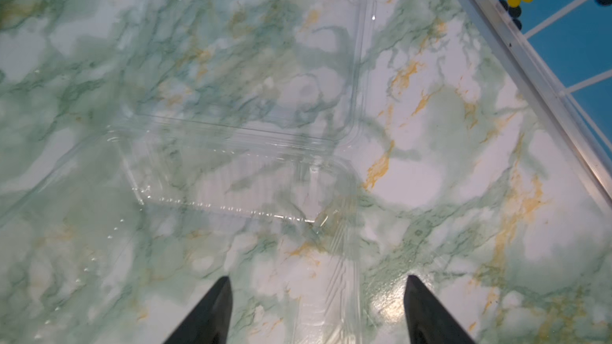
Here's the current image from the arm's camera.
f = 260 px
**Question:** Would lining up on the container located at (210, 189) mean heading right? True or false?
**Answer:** false

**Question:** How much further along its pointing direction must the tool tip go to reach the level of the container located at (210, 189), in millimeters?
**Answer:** 95 millimeters or so.

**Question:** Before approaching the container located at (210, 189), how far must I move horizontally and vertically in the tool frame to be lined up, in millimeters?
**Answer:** Move the gripper 74 millimeters to the left and 28 millimeters down.

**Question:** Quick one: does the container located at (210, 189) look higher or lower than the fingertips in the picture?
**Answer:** In the picture, the container located at (210, 189) appears higher than the fingertips.

